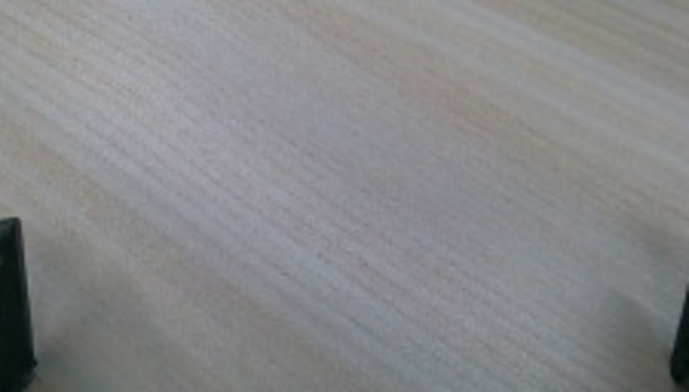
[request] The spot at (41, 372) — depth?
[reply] 0.096 meters
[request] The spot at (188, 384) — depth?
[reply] 0.097 meters
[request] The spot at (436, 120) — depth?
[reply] 0.120 meters
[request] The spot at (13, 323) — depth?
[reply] 0.077 meters
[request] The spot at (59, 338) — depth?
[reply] 0.098 meters
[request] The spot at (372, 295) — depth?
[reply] 0.105 meters
